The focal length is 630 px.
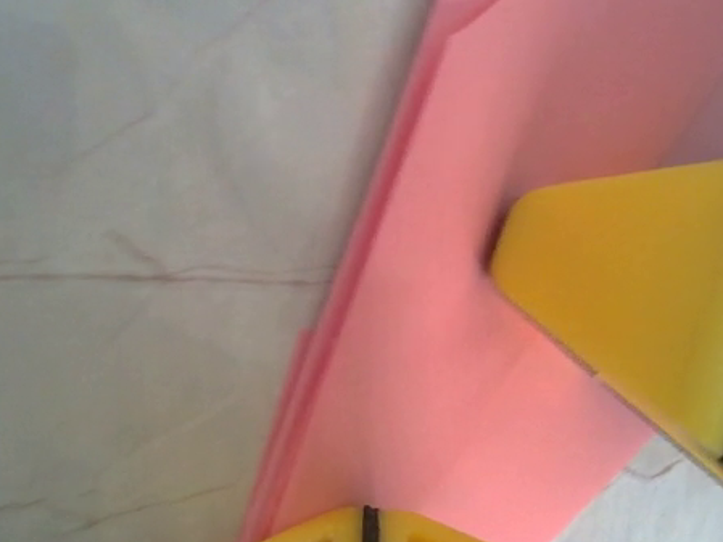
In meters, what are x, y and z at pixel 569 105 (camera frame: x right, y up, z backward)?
(0.032, 0.026, -0.100)

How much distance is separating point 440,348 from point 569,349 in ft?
0.07

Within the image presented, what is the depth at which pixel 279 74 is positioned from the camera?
73mm

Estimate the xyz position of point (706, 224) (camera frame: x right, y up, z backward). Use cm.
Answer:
(3.8, 0.5, -6.9)

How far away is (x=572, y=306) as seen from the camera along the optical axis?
0.08 m

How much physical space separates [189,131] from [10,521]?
0.05 m

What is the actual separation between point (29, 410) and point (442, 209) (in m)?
0.06

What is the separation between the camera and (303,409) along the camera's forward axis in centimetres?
8.3

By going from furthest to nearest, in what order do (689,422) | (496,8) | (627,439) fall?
(627,439), (496,8), (689,422)

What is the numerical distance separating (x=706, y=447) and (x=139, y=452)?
0.204 ft

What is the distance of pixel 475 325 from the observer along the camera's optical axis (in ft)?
0.32

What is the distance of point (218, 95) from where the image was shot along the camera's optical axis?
0.228ft

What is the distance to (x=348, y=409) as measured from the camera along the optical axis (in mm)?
87

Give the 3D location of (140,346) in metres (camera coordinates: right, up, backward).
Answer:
(-0.024, -0.008, -0.070)

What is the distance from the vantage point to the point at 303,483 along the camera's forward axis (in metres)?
0.09

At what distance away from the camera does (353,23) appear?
77 mm

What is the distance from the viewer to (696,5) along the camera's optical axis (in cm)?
11.4

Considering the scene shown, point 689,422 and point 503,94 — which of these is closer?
point 689,422

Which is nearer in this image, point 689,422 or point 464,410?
point 689,422

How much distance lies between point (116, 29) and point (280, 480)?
5.7cm

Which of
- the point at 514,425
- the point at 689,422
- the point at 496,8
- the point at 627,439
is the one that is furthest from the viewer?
the point at 627,439

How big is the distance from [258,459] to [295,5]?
55 millimetres
